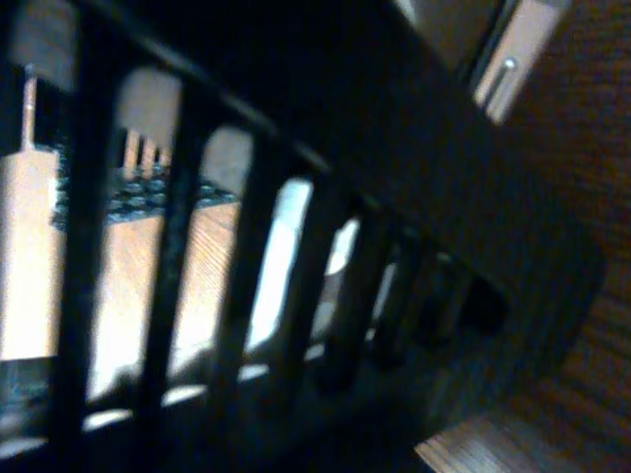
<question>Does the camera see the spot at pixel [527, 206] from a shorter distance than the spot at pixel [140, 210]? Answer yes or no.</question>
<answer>Yes.</answer>
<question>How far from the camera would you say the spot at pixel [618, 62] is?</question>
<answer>About 7.2 cm from the camera.</answer>
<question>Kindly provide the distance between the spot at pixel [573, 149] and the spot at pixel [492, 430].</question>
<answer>About 5.8 cm, straight-line.</answer>
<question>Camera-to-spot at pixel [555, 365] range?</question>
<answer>Looks like 7.7 cm.</answer>
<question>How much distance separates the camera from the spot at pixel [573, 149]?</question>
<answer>It's roughly 7.7 cm from the lens.</answer>
